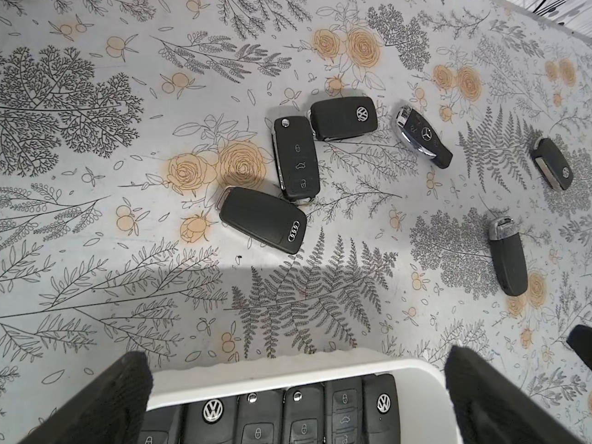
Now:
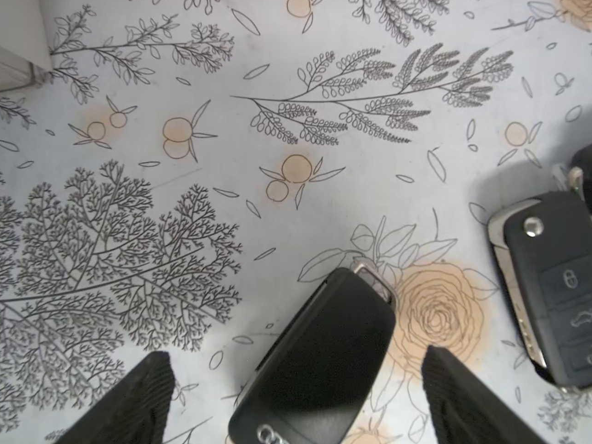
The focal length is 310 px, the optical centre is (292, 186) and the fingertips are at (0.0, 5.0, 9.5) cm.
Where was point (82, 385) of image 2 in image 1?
[27, 163]
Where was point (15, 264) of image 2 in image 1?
out of view
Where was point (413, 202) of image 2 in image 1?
[238, 110]
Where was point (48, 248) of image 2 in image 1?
[20, 82]
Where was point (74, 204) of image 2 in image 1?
[43, 63]
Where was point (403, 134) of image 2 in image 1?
[237, 79]
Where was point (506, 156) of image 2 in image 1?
[283, 101]
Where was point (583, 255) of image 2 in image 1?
[305, 140]
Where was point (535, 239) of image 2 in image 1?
[285, 128]
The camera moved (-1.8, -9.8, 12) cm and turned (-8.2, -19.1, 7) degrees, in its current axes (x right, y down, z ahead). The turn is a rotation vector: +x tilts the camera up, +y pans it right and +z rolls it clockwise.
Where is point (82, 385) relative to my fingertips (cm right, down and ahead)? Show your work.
Same point in image 1: (27, 163)
Lens distortion: small
Corrected for the turn = (27, 163) rotated by (8.2, 19.1, -7) degrees = (165, 147)
Shift in y = 147 − 385 = -238 px
Pixels from centre = 147 − 186 = -39 px
Depth = (focal length × move down − pixels from centre × move ahead) / shift = (310 × (-9.8) − (-39) × 12) / (-238) = (-3038 − (-468)) / (-238) = -2570 / (-238) = 10.8 cm
Right of the camera ≈ -7.3 cm
Down from the camera ≈ 6.5 cm
From the fingertips = (right, down, depth) − fingertips = (-7.3, 6.5, 10.8) − (0.0, 5.0, 9.5) = (-7.3, 1.5, 1.3) cm
Between the fingers? no
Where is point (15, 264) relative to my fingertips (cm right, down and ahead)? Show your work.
Same point in image 1: out of view, so can't triangulate
Estimated depth ≈ 11.6 cm
Right of the camera ≈ -10.4 cm
Down from the camera ≈ 2.7 cm
From the fingertips = (right, down, depth) − fingertips = (-10.4, 2.7, 11.6) − (0.0, 5.0, 9.5) = (-10.4, -2.3, 2.1) cm
Between the fingers? no
